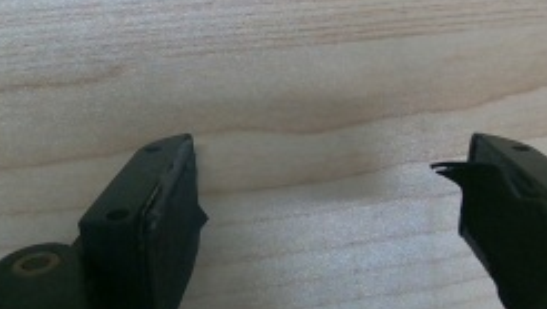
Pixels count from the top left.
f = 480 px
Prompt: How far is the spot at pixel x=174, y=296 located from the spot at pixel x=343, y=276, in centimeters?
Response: roughly 4.9cm

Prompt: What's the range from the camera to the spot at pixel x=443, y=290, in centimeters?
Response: roughly 12.3cm

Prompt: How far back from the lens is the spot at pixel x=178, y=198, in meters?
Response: roughly 0.082m

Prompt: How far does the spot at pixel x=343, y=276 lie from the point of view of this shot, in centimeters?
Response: roughly 11.6cm

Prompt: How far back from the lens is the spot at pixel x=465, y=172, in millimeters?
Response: roughly 97mm

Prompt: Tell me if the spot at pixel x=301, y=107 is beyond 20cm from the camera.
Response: no

